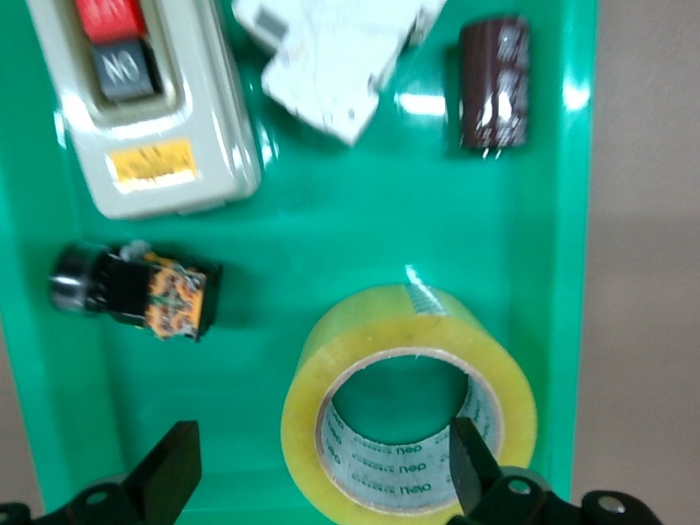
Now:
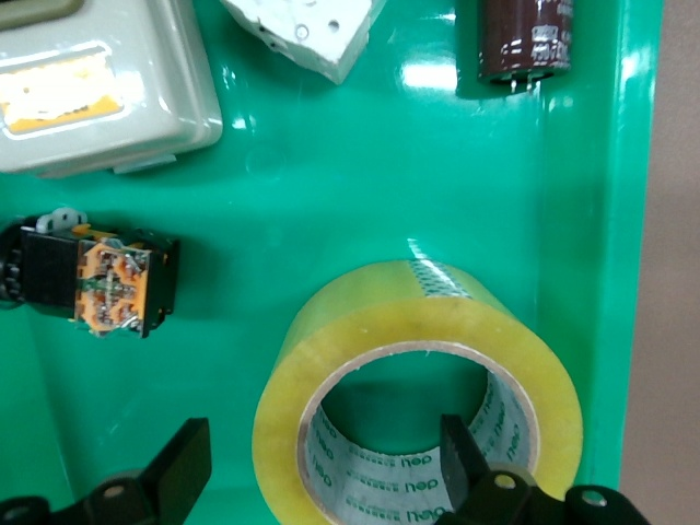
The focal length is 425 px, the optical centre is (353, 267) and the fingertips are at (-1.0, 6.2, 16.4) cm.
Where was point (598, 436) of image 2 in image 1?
[554, 428]
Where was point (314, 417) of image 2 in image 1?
[328, 409]
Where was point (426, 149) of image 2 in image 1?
[418, 197]
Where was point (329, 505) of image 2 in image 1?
[339, 477]
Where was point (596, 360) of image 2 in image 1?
[551, 365]
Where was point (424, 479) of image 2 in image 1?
[415, 463]
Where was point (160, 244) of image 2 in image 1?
[209, 269]
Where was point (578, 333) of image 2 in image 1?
[537, 341]
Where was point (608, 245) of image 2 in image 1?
[558, 275]
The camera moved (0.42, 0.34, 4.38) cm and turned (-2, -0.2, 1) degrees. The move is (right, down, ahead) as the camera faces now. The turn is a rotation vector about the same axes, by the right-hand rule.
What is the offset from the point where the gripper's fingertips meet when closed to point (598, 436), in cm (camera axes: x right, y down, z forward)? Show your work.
In image 1: (554, 428)
Lens distortion: small
Corrected for the turn = (554, 428) rotated by (2, 0.2, -1) degrees = (556, 408)
Shift in x = 556 − 598 = -42 px
Pixels from centre = 556 − 353 = 203 px
Depth = (focal length × move right − pixels from centre × move ahead) ÷ shift = (425 × 0.42 − 203 × 4.38) ÷ (-42) = (178.5 − 889.14) ÷ (-42) = -710.64 ÷ (-42) = 16.9 cm
Right of the camera ≈ 9.9 cm
Down from the camera ≈ 6.8 cm
Offset = (right, down, depth) − fingertips = (9.9, 6.8, 16.9) − (-1.0, 6.2, 16.4) = (10.9, 0.6, 0.5) cm
Is that point where the fingertips would close? no
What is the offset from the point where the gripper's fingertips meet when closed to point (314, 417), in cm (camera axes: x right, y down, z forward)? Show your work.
In image 1: (328, 409)
Lens distortion: small
Corrected for the turn = (328, 409) rotated by (2, 0.2, -1) degrees = (332, 393)
Shift in y = 393 − 417 = -24 px
Pixels from centre = 393 − 267 = 126 px
Depth = (focal length × move down − pixels from centre × move ahead) ÷ shift = (425 × 0.34 − 126 × 4.38) ÷ (-24) = (144.5 − 551.88) ÷ (-24) = -407.38 ÷ (-24) = 17.0 cm
Right of the camera = (x − centre x) × depth ÷ focal length = (314 − 353) × 17.0 ÷ 425 = -1.6 cm
Down from the camera = (y − centre y) × depth ÷ focal length = (417 − 267) × 17.0 ÷ 425 = 6.0 cm
Offset = (right, down, depth) − fingertips = (-1.6, 6.0, 17.0) − (-1.0, 6.2, 16.4) = (-0.6, -0.2, 0.6) cm
Is that point where the fingertips would close? maybe
